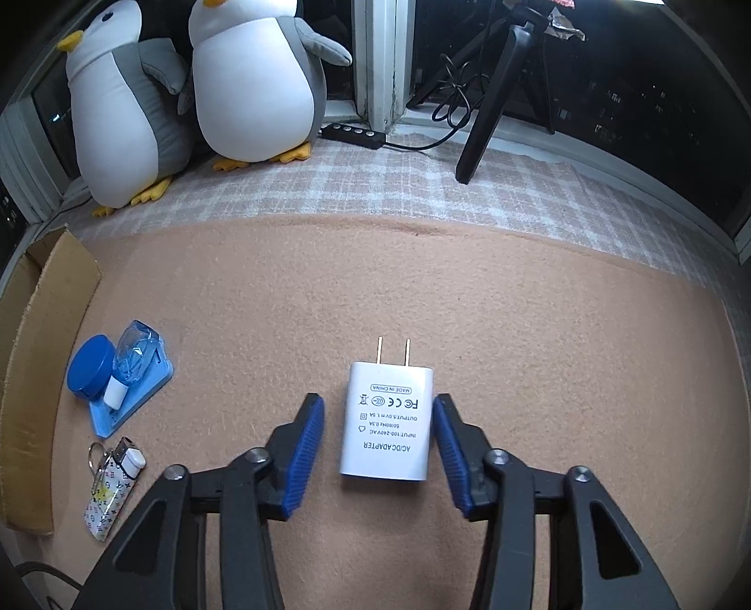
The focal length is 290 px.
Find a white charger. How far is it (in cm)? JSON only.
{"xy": [389, 399], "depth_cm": 11.0}
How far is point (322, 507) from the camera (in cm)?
10.9
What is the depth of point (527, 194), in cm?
21.5
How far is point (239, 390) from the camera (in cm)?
13.3
